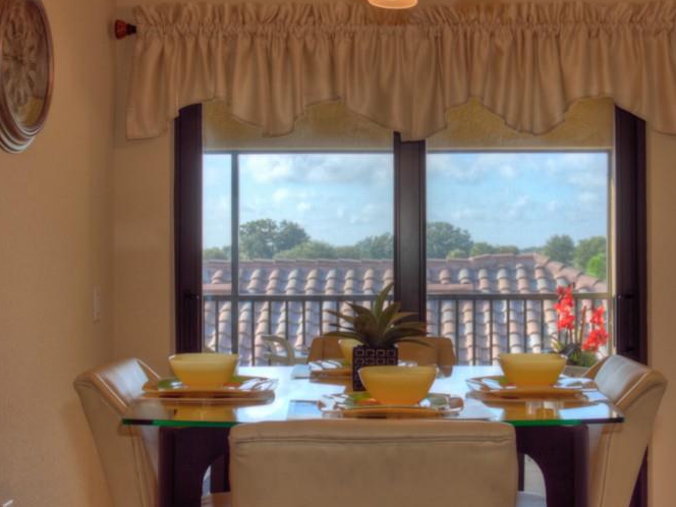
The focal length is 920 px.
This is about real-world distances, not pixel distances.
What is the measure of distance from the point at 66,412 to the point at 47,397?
0.72ft

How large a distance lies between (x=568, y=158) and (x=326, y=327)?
1.26 meters

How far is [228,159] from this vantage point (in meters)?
3.94

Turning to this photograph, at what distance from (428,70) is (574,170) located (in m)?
0.76

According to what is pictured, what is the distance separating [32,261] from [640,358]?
2.38 m

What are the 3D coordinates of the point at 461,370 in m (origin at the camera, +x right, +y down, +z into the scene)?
(0.39, 0.37, 2.88)

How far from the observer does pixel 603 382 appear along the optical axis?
268cm

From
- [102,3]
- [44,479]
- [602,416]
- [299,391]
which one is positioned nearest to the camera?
[602,416]

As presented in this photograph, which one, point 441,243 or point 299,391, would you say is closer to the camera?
point 299,391

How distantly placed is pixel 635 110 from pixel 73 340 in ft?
7.60

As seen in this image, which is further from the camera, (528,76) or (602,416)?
(528,76)

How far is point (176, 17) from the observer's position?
12.4 feet

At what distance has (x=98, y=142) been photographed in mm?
3590

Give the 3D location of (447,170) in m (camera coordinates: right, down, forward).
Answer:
(0.46, -0.35, 3.88)

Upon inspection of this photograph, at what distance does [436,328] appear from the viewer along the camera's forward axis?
12.9 ft

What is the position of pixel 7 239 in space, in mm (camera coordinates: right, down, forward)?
(-943, -40, 2688)

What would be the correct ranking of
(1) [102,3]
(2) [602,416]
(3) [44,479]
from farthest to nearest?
(1) [102,3], (3) [44,479], (2) [602,416]

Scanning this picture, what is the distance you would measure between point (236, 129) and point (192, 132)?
183mm

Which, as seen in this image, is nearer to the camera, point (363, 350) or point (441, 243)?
point (363, 350)

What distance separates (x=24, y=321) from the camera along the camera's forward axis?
9.22ft

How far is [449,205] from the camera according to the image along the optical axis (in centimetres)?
388

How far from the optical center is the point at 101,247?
3.62 meters

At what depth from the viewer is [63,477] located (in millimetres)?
3190
